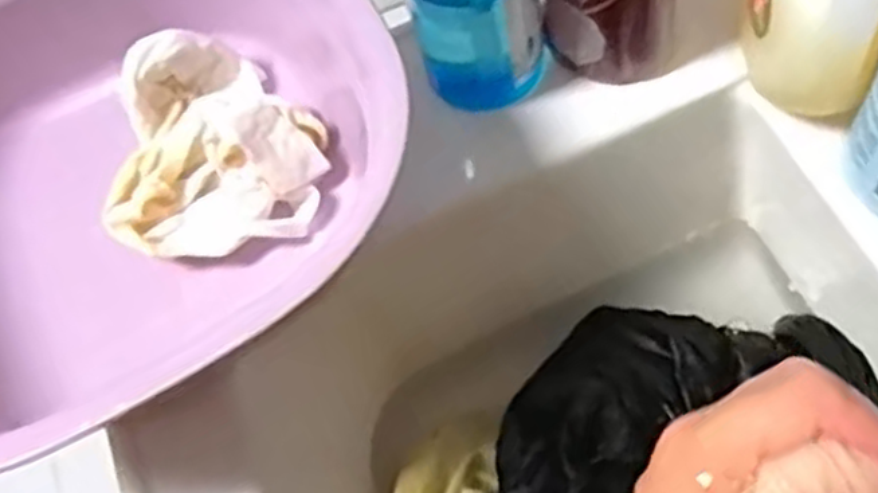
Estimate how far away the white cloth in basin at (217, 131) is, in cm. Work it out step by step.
Opposite edges: (199, 33), (199, 260)
Actual size ~ 11.7 cm
Size in pixels = 260 - 33 = 227 px
Focal length ~ 900 px
Distance from the camera = focal length * actual size / size in pixels = 900 * 11.7 / 227 = 46.4 cm
